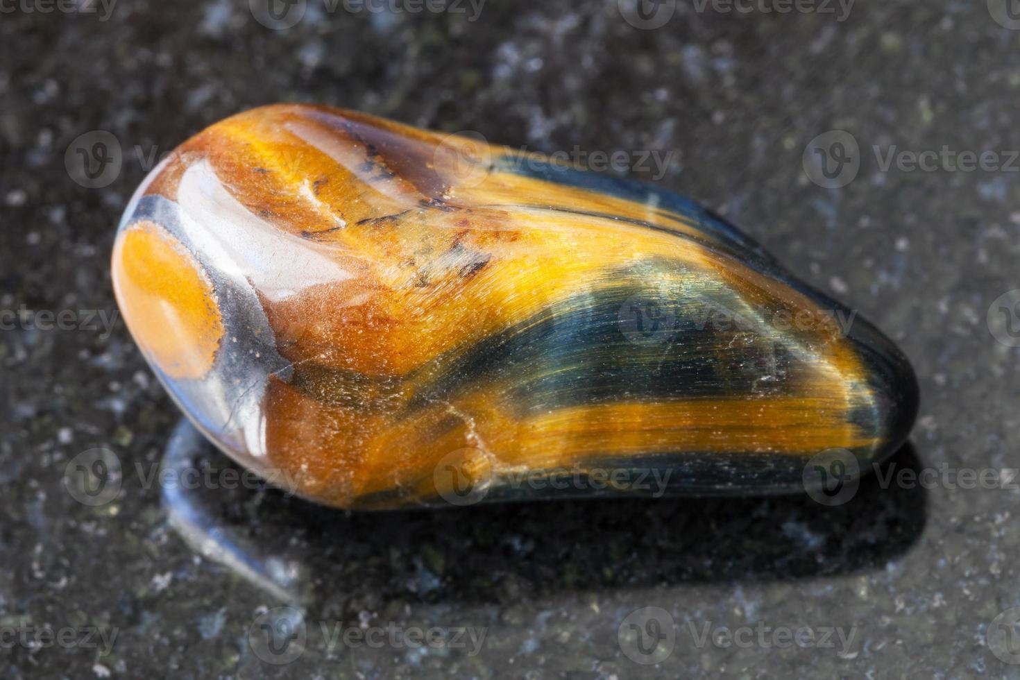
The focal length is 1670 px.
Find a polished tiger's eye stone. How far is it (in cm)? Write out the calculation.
Position in the image: (479, 325)
Edge pixels: (119, 252), (914, 405)
Span in the image = √((914 − 119)² + (405 − 252)²) = 810 px
True span ≈ 2.9 cm
Distance from the camera = focal length × true span ÷ span in the image = 1670 × 2.9 ÷ 810 = 6.0 cm
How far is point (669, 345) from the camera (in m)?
0.059
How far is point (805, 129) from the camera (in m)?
0.075
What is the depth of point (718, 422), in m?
0.061
